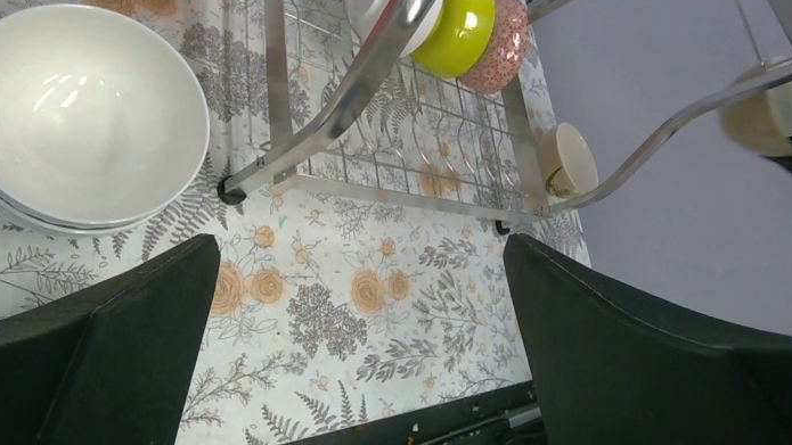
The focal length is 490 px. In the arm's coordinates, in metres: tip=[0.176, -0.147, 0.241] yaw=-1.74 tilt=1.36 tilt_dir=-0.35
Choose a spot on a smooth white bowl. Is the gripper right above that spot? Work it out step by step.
Smooth white bowl: pixel (79, 109)
Spot straight below the gripper: (121, 318)
Offset right in the image ≈ -0.059 m
Offset up in the image ≈ 0.111 m
Image right, in the arm's axes = (cos(yaw), sin(yaw)) = (cos(-1.74), sin(-1.74)) = (-0.168, -0.986)
Image up, in the arm's axes = (-sin(yaw), cos(yaw)) = (0.986, -0.168)
Move = offset right · image right + offset up · image up = -0.059 · (-0.168, -0.986) + 0.111 · (0.986, -0.168) = (0.119, 0.040) m
Goal = tip + move = (0.176, -0.147) + (0.119, 0.040) = (0.295, -0.107) m
Distance to move = √(0.119² + 0.040²) = 0.126 m
Lined up (within 0.02 m)? 0.126 ≥ 0.02, so no
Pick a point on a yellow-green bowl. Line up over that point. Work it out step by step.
Yellow-green bowl: pixel (448, 52)
Spot straight below the gripper: (121, 318)
Offset right in the image ≈ 0.230 m
Offset up in the image ≈ 0.274 m
Image right, in the arm's axes = (cos(yaw), sin(yaw)) = (cos(-1.74), sin(-1.74)) = (-0.168, -0.986)
Image up, in the arm's axes = (-sin(yaw), cos(yaw)) = (0.986, -0.168)
Move = offset right · image right + offset up · image up = 0.230 · (-0.168, -0.986) + 0.274 · (0.986, -0.168) = (0.232, -0.273) m
Goal = tip + move = (0.176, -0.147) + (0.232, -0.273) = (0.408, -0.420) m
Distance to move = √(0.232² + (-0.273)²) = 0.358 m
Lined up before the move (within 0.02 m)? 0.358 ≥ 0.02, so no
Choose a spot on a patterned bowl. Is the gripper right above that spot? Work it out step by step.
Patterned bowl: pixel (495, 68)
Spot straight below the gripper: (121, 318)
Offset right in the image ≈ 0.299 m
Offset up in the image ≈ 0.284 m
Image right, in the arm's axes = (cos(yaw), sin(yaw)) = (cos(-1.74), sin(-1.74)) = (-0.168, -0.986)
Image up, in the arm's axes = (-sin(yaw), cos(yaw)) = (0.986, -0.168)
Move = offset right · image right + offset up · image up = 0.299 · (-0.168, -0.986) + 0.284 · (0.986, -0.168) = (0.230, -0.343) m
Goal = tip + move = (0.176, -0.147) + (0.230, -0.343) = (0.406, -0.490) m
Distance to move = √(0.230² + (-0.343)²) = 0.413 m
Lined up (within 0.02 m)? 0.413 ≥ 0.02, so no
